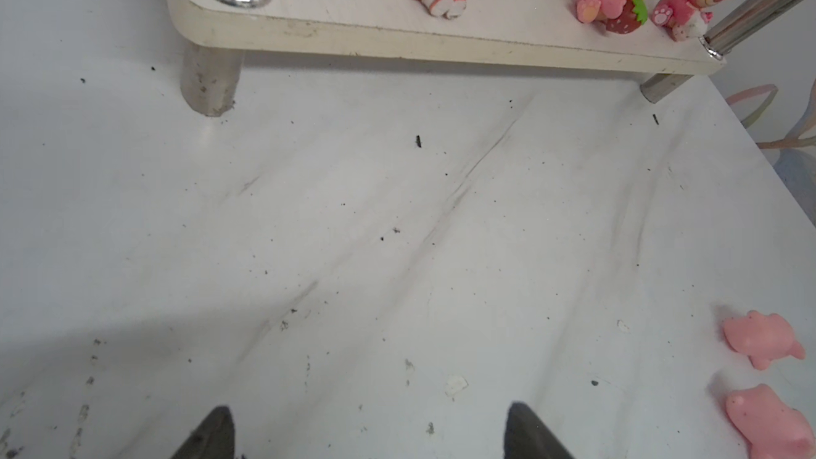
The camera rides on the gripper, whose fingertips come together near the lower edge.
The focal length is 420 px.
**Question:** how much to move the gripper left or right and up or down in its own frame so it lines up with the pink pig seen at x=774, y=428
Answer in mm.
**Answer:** Right by 242 mm and down by 140 mm.

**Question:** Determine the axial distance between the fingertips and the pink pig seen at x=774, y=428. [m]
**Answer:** 0.098 m.

